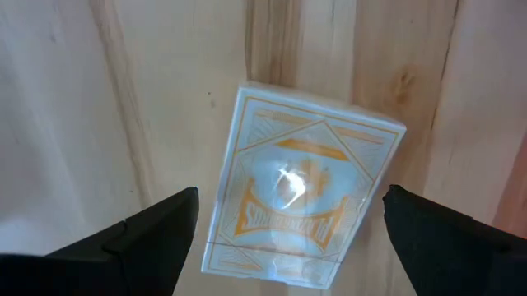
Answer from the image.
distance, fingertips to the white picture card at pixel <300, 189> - 0.005 m
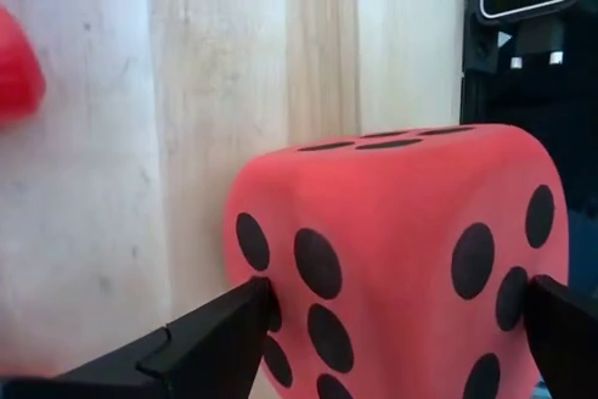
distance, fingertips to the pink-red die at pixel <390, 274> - 0.037 m
